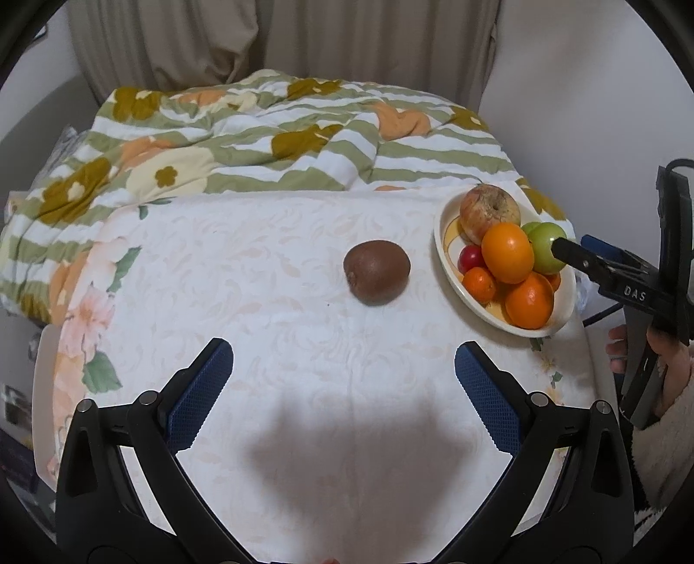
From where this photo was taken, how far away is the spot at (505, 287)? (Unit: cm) roughly 23.2 cm
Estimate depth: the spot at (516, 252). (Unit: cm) roughly 19.9 cm
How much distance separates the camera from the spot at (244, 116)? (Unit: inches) roughly 27.9 in
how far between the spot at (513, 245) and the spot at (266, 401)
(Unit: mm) roughly 248 mm
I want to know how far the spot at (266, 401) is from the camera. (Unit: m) roughly 0.190 m
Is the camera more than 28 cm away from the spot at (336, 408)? no
